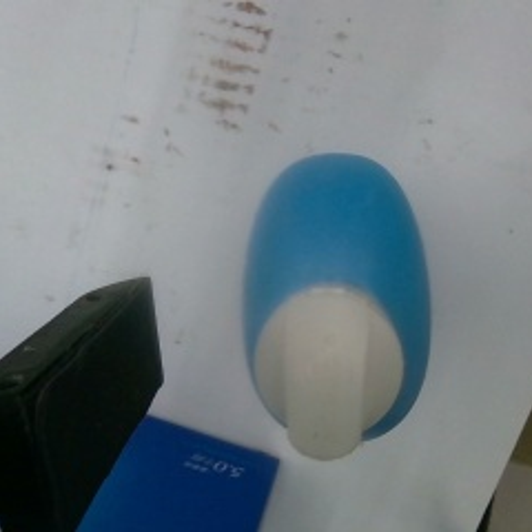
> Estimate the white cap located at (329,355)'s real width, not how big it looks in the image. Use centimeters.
3.2 cm.
